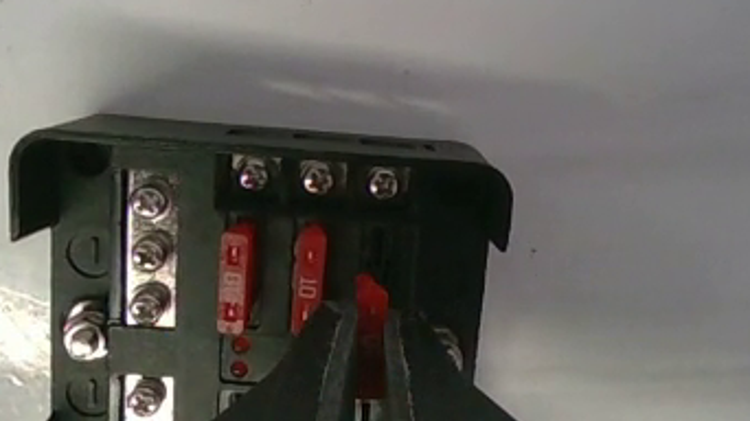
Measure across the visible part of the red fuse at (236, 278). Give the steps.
True size: about 2.1 cm
Edge pixels: (233, 334), (239, 225)
Size in the image = sqrt((239 - 233)^2 + (334 - 225)^2) = 109 px
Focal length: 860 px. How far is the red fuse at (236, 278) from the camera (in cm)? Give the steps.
Distance from the camera = focal length * true size / size in the image = 860 * 2.1 / 109 = 16.6 cm
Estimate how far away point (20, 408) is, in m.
0.19
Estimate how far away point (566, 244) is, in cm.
18.7
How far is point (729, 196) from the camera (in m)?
0.19
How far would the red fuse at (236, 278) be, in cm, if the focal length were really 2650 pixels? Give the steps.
Distance from the camera = focal length * true size / size in the image = 2650 * 2.1 / 109 = 51.1 cm
